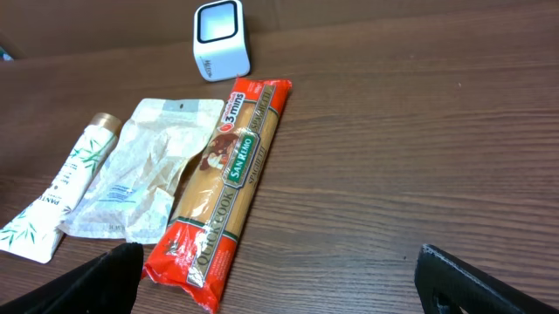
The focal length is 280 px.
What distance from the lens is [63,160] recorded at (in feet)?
1.494

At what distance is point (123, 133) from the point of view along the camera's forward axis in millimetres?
424

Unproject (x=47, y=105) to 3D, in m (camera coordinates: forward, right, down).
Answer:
(0.583, -0.477, -0.106)

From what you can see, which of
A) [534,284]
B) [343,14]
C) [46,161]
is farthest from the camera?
[343,14]

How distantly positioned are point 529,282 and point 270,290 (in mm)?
216

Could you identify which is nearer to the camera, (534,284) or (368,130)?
(534,284)

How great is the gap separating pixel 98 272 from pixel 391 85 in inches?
16.46

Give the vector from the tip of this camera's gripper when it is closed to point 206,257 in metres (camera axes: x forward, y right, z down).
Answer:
(0.172, -0.067, 0.062)

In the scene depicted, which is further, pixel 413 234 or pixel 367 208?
pixel 367 208

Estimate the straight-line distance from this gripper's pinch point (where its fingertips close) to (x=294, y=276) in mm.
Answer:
192

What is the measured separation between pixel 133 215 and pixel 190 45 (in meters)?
0.430

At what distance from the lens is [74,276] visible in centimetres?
6.9

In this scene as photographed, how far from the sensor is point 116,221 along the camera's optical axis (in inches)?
12.83

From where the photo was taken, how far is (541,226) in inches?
9.92

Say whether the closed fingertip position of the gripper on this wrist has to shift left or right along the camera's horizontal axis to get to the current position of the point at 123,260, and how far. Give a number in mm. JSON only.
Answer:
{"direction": "left", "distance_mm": 46}

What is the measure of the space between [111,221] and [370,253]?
11.38 inches

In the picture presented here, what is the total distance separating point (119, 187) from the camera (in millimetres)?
346

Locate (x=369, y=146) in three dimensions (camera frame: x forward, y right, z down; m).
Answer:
(0.346, 0.112, -0.011)

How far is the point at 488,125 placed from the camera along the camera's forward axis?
331 millimetres

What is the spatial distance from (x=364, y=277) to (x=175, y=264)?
173 mm

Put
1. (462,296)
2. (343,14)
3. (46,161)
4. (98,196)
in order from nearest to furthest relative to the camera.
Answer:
(462,296) < (98,196) < (46,161) < (343,14)

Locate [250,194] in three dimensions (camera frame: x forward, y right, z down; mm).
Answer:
(320, -30, 43)

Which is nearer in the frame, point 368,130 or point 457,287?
point 457,287

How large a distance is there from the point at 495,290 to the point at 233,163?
282 mm

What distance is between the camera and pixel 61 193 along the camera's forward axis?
356mm

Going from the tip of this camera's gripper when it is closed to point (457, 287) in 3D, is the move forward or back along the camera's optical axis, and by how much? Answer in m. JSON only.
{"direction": "back", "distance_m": 0.022}

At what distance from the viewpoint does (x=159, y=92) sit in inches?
20.58
